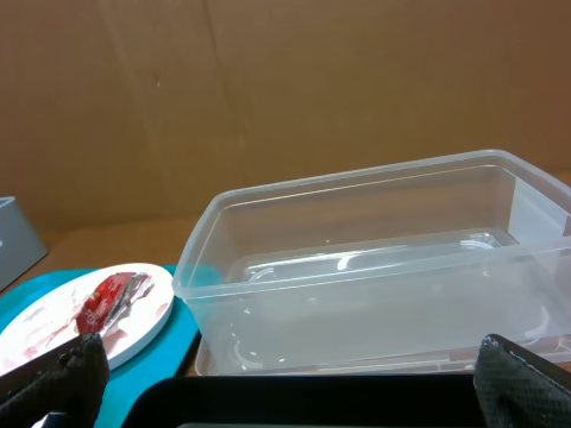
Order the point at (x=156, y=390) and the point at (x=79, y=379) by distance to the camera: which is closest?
point at (x=79, y=379)
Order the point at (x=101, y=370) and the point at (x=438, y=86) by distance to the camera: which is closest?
point at (x=101, y=370)
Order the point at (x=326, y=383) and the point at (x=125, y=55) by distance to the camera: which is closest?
point at (x=326, y=383)
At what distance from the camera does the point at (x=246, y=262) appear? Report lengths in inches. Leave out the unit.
18.7
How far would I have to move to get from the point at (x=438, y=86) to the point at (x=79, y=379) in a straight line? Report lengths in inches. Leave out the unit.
22.2
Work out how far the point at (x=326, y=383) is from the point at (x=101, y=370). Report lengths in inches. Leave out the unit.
7.8
